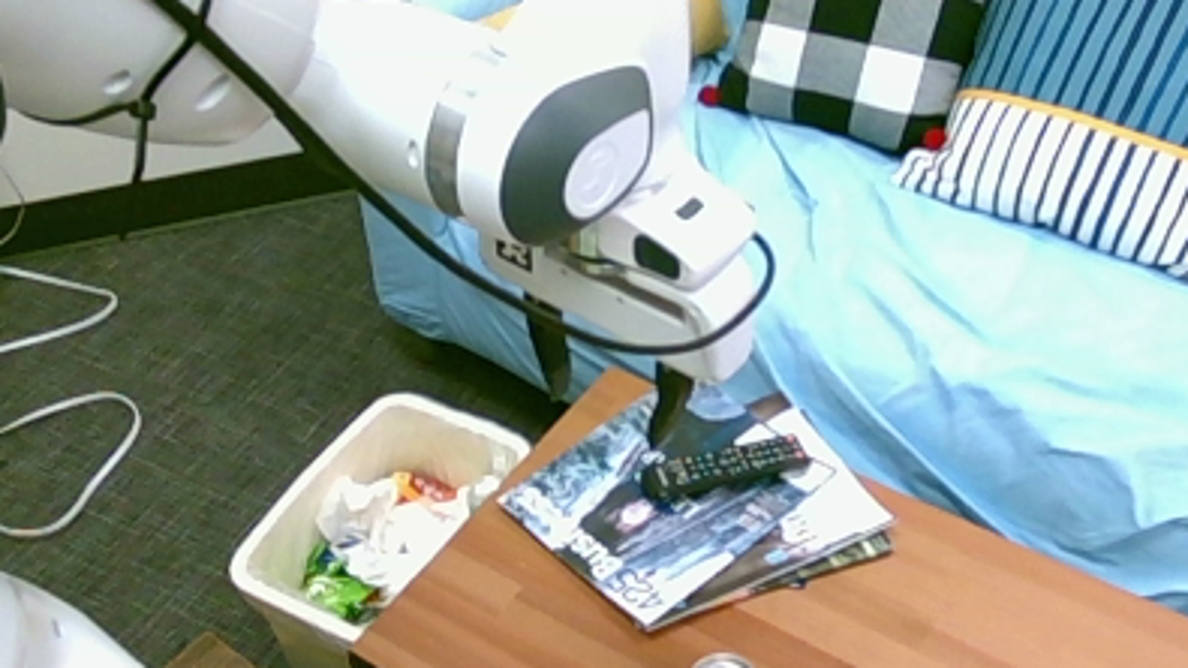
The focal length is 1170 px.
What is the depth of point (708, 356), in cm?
71.2
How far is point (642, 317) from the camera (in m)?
0.73
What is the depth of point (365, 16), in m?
0.58
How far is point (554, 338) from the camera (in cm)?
81.7
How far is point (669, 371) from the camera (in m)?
0.76
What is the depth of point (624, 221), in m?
0.66
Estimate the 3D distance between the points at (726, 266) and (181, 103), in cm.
39.0
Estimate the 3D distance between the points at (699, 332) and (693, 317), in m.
0.01
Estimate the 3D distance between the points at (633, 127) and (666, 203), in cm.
9.8
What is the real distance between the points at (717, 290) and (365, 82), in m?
0.23
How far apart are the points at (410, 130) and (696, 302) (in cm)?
19.7
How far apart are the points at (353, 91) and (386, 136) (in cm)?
2.8
